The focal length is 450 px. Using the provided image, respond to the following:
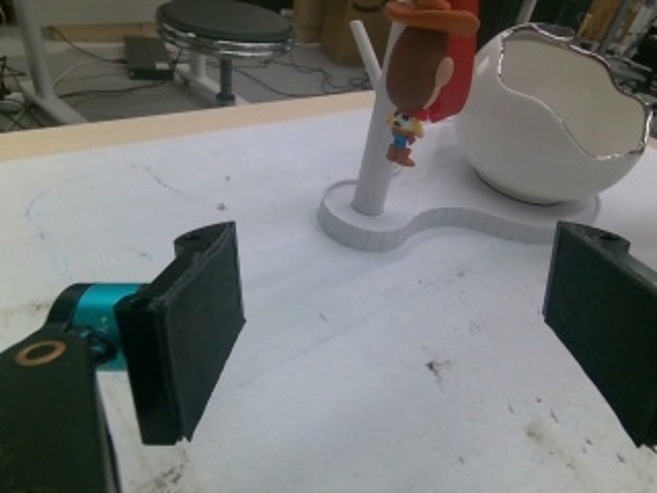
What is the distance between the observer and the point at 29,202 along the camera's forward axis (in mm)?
253

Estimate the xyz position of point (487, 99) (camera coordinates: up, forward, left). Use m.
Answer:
(0.095, 0.281, -0.103)

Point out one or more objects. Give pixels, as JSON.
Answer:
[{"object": "small figure keyring", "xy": [419, 79]}]

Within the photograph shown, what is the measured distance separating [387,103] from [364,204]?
6.3 cm

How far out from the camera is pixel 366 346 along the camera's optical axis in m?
0.21

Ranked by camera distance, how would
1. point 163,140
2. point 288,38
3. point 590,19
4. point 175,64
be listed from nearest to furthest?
point 163,140 → point 288,38 → point 175,64 → point 590,19

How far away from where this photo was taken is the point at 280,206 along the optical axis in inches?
11.34

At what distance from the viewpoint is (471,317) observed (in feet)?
0.78

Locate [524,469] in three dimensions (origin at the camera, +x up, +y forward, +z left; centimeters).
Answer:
(-9.0, 17.5, -7.9)

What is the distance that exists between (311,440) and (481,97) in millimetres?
232

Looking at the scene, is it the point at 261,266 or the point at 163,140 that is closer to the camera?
the point at 261,266

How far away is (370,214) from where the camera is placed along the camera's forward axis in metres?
0.27

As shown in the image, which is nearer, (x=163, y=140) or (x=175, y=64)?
(x=163, y=140)

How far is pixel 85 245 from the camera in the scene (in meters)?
0.23

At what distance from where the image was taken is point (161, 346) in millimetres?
70

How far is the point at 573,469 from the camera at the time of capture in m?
0.18

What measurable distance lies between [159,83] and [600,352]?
2.16 metres

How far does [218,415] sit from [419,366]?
0.301ft
